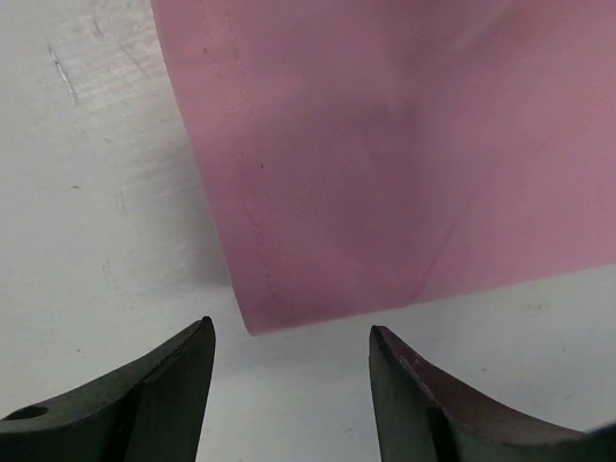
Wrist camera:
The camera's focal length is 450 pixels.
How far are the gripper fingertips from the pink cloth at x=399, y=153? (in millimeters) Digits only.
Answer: 69
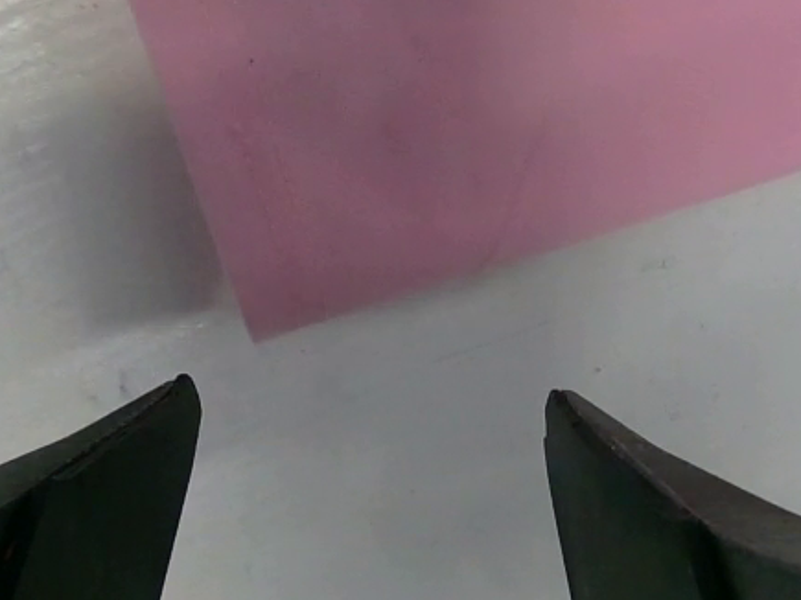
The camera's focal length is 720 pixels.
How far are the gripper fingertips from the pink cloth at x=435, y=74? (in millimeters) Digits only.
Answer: 75
